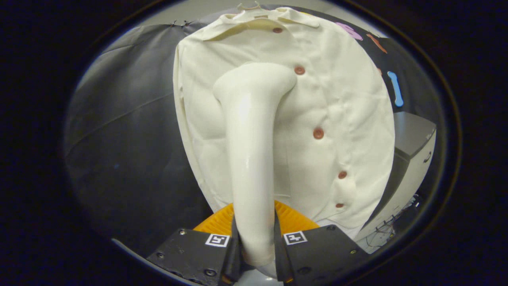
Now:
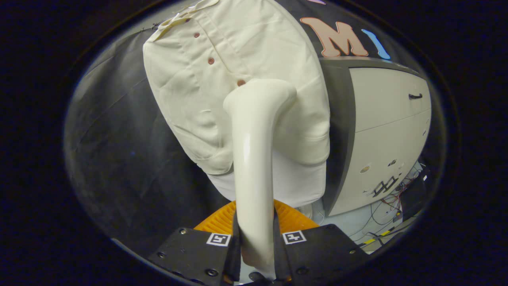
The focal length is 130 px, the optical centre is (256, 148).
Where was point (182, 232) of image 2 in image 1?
on the gripper
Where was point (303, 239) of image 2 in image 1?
on the gripper
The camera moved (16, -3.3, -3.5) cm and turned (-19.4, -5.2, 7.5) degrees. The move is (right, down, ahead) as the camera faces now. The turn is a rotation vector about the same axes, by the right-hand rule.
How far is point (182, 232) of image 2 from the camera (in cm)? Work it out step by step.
Match in image 1: it moves with the camera, so can't triangulate
Depth ~ 5.8 cm
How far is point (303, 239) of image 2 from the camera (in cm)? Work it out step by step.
Match in image 1: it moves with the camera, so can't triangulate
Depth ~ 5.7 cm
